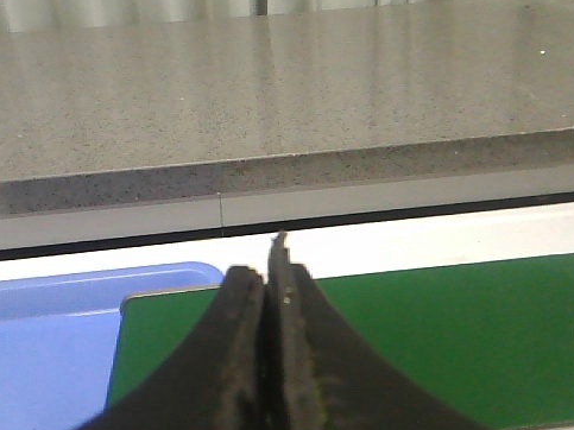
Check whether the distance from the camera to the spot at pixel 316,8 is below 70 centimetres.
Answer: nope
Check whether the distance from the camera to the spot at pixel 360,261 is below 90 centimetres.
Answer: yep
Check whether the distance from the camera to the spot at pixel 435,337 is below 20 centimetres.
Answer: nope
Check whether the distance from the camera to the spot at pixel 555,160 is below 32 centimetres.
Answer: nope
Check whether the distance from the camera to the spot at pixel 80,128 is below 34 centimetres.
Answer: nope
Check whether the distance from the camera to the spot at pixel 486,191 is below 99 centimetres.
Answer: yep
